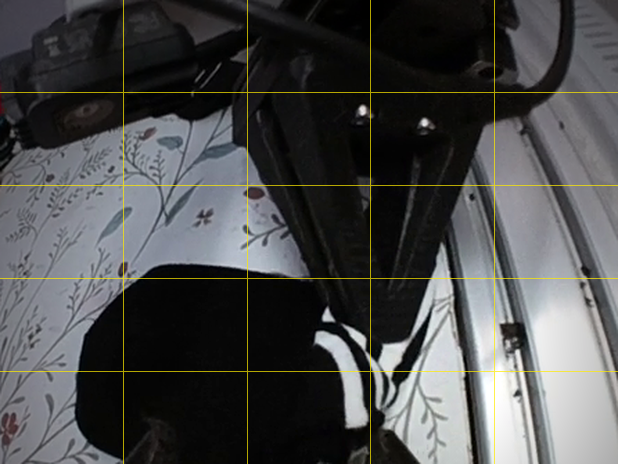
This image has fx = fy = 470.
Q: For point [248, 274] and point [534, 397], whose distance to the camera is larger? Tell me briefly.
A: My answer is point [248, 274].
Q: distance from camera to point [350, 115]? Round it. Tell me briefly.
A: Depth: 12cm.
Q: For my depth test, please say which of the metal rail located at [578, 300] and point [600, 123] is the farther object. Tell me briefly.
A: Point [600, 123] is the more distant one.
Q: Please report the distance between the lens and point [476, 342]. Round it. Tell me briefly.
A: Roughly 14cm.
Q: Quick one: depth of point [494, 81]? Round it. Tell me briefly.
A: That's 13cm.
